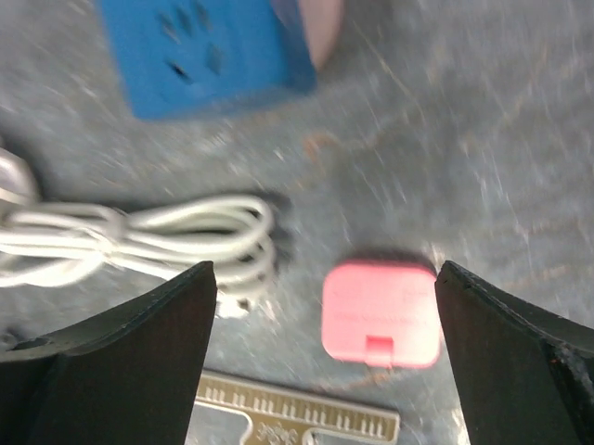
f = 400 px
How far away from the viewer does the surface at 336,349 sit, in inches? approx. 8.9 in
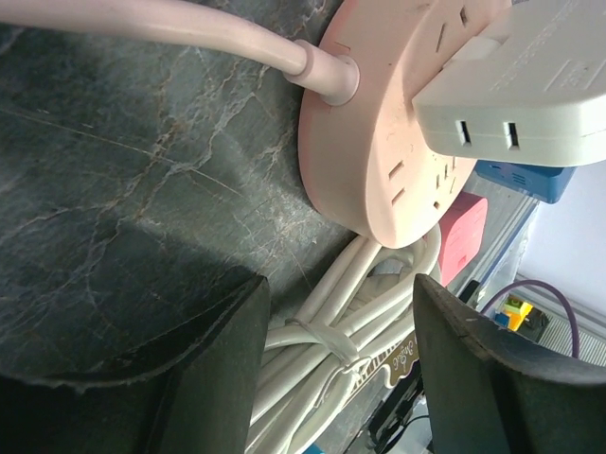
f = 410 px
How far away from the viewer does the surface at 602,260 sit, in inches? approx. 22.1 in
